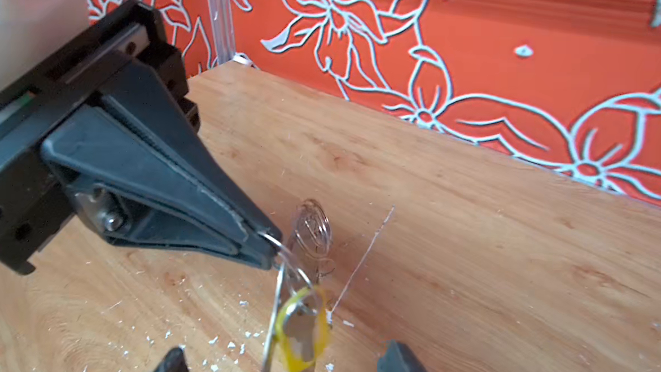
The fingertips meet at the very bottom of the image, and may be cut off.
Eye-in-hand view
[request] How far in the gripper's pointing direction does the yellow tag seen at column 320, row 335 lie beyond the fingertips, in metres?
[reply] About 0.034 metres.
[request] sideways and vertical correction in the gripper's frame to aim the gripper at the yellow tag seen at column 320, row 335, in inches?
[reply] 0.5 inches to the right, 1.3 inches down.
